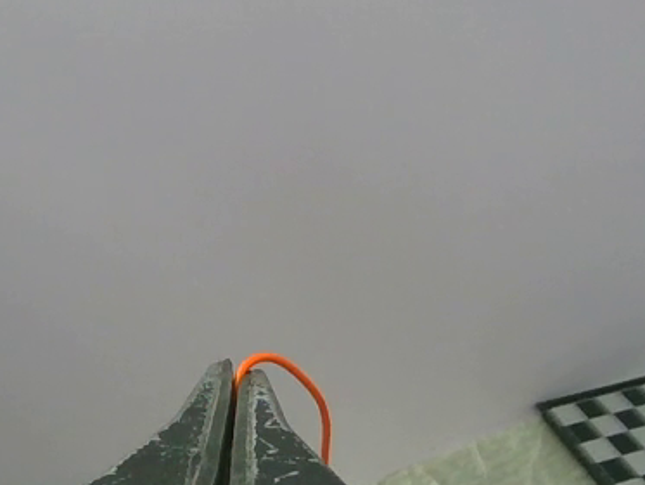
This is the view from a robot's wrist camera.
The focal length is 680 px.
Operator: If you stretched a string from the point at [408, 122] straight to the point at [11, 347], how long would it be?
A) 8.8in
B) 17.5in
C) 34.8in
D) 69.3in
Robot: B
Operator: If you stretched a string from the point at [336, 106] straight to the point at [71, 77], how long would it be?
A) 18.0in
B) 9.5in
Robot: B
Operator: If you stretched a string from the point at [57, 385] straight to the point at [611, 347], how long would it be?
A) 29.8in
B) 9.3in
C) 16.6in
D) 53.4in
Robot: A
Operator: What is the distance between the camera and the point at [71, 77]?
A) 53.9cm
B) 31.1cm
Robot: A
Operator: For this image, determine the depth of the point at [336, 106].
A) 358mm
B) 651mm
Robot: B
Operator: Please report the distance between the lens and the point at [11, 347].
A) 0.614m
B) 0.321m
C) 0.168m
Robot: A
